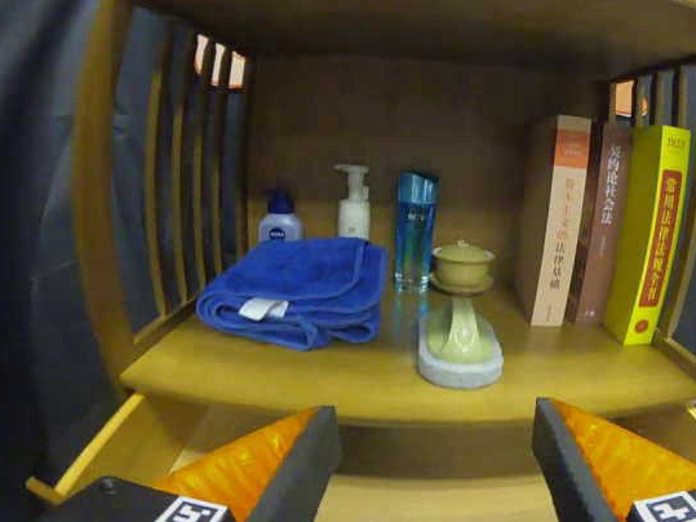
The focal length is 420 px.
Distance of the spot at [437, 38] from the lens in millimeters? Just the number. 423
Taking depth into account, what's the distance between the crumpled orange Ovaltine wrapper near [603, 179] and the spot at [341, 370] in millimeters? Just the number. Not in frame
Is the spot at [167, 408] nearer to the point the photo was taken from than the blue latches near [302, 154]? Blue latches not visible
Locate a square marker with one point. [190, 516]
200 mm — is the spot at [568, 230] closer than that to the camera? Nope
